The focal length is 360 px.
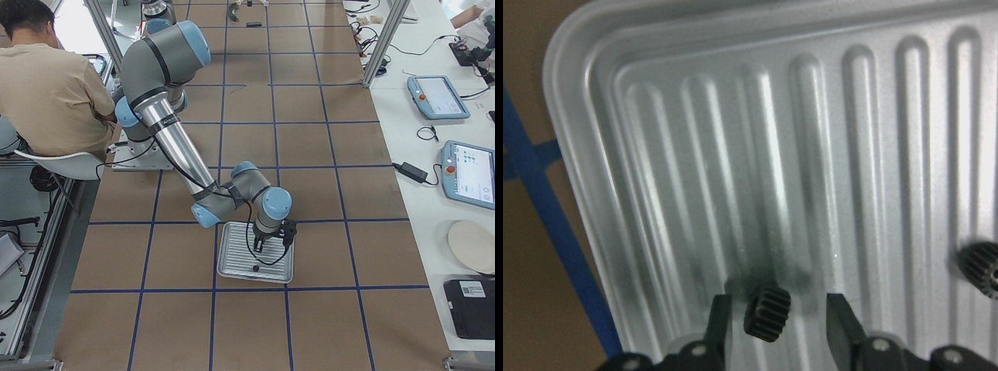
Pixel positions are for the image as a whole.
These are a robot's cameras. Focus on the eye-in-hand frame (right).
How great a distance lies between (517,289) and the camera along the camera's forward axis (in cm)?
15.4

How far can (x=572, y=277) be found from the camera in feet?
0.50

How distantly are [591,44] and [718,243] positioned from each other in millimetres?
90

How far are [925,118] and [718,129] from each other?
0.08m

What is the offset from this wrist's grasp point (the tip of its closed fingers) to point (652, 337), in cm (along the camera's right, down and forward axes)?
(-5.7, 1.1, 0.2)

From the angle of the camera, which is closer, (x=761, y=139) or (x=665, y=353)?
(x=761, y=139)

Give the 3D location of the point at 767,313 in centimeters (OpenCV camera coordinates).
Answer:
(0.6, 5.2, 14.6)

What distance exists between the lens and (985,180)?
0.15m

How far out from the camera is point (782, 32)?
0.429 ft

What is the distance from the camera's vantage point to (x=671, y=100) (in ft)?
0.44

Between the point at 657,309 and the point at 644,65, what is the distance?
10.2 centimetres

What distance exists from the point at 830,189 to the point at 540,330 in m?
0.14

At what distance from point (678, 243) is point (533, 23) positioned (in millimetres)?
98

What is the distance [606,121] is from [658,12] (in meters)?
0.04

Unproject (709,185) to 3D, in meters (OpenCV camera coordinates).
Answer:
(-0.017, 0.000, 0.145)

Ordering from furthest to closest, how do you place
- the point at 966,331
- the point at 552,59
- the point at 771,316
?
the point at 966,331
the point at 771,316
the point at 552,59

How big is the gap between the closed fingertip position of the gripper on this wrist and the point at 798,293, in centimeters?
1.3

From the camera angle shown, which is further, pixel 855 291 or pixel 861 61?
pixel 855 291

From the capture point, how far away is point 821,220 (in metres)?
0.15

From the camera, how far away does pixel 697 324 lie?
16.2 cm

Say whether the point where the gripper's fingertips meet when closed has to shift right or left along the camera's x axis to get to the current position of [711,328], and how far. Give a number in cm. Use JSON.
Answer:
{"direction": "left", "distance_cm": 2.6}

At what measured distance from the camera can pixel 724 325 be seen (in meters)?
0.13

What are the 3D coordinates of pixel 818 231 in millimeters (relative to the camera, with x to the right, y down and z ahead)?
(29, 20, 153)

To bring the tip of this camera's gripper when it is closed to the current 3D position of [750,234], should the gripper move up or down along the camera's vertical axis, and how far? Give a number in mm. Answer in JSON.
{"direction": "up", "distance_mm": 37}

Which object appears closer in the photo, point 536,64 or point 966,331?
point 536,64

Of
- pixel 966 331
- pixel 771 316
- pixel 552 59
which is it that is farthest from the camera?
pixel 966 331

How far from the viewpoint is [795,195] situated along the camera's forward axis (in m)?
0.15
